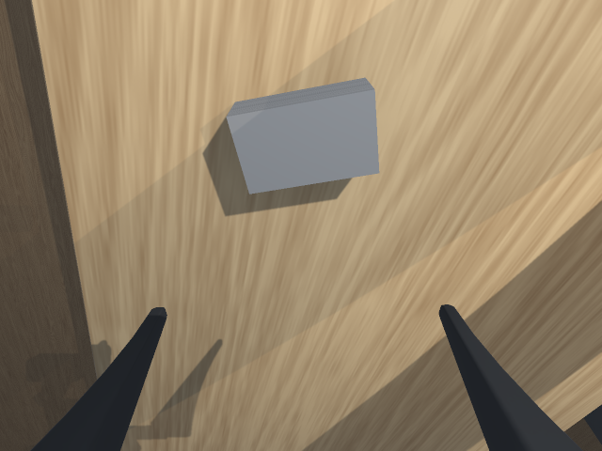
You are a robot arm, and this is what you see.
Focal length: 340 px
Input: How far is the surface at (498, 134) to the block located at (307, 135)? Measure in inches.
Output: ~5.3 in
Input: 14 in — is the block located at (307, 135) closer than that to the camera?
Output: yes
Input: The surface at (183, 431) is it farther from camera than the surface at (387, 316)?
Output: yes
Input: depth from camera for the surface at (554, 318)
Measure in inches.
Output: ~13.1 in
